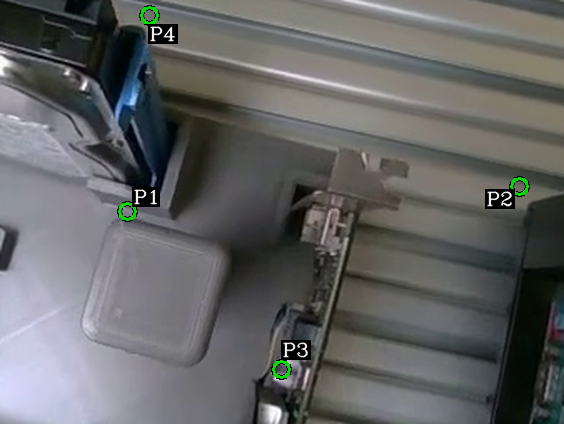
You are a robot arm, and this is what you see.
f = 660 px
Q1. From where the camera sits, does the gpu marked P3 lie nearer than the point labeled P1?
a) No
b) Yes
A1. b) Yes

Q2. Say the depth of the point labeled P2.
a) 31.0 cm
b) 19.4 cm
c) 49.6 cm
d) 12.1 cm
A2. a) 31.0 cm

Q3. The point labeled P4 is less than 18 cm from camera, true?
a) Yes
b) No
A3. b) No

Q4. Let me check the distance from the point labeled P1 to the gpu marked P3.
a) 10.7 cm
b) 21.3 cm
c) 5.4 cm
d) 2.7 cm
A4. a) 10.7 cm

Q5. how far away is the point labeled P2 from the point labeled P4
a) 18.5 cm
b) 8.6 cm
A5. a) 18.5 cm

